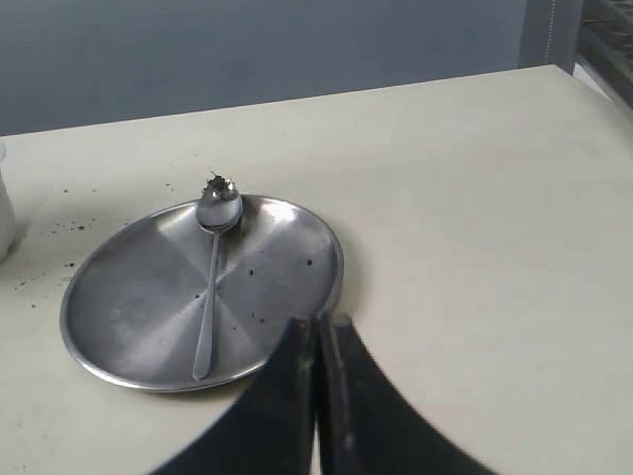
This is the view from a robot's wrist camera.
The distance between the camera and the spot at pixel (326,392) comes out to 9.1 centimetres.
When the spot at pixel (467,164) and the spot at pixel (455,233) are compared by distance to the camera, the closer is the spot at pixel (455,233).
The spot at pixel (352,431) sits 7.3 centimetres from the camera.
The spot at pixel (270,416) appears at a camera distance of 7.7 centimetres.
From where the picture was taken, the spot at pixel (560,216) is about 44.1 centimetres away.
